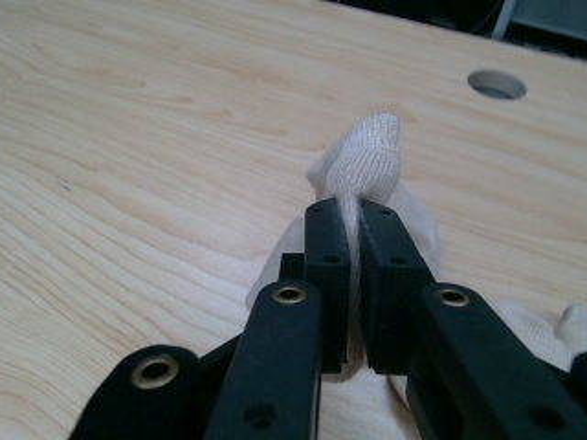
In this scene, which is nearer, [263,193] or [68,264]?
[68,264]

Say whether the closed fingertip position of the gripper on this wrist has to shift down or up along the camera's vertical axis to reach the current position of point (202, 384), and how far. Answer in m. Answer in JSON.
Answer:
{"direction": "down", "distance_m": 0.019}

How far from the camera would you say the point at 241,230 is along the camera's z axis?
0.23 meters

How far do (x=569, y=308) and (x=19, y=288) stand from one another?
26.7 centimetres

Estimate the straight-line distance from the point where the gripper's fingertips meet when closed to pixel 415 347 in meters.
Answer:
0.04

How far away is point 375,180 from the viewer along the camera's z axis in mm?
124

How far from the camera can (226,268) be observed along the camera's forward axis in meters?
0.21

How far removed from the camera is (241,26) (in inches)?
16.05

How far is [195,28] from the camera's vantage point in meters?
0.41

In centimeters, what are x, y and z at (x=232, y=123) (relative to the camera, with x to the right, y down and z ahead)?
(-4.5, -7.1, 29.8)

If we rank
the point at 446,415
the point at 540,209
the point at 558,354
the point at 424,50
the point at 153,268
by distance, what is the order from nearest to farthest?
the point at 446,415 < the point at 558,354 < the point at 153,268 < the point at 540,209 < the point at 424,50

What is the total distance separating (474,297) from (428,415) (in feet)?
0.07

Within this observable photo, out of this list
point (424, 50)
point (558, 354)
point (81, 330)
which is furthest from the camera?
point (424, 50)

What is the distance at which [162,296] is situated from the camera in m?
0.20

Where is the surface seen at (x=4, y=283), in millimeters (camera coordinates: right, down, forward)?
(-146, 32, 208)

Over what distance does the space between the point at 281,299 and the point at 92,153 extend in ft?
0.83

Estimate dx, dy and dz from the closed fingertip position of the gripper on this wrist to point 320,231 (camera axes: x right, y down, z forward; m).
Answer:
(-0.009, -0.004, -0.020)

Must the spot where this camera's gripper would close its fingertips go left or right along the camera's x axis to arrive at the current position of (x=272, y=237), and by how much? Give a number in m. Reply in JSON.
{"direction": "left", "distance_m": 0.026}

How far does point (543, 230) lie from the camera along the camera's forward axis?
228 mm

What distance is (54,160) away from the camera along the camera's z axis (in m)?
0.27

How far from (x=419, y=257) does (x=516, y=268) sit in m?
0.16

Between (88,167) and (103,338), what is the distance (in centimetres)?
12.8

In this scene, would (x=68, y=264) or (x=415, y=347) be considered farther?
(x=68, y=264)

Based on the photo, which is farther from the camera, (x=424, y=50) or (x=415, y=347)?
(x=424, y=50)

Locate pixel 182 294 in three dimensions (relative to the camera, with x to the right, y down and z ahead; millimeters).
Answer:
(-55, 37, 202)

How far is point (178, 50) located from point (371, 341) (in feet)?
1.20

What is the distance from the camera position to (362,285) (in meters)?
0.09
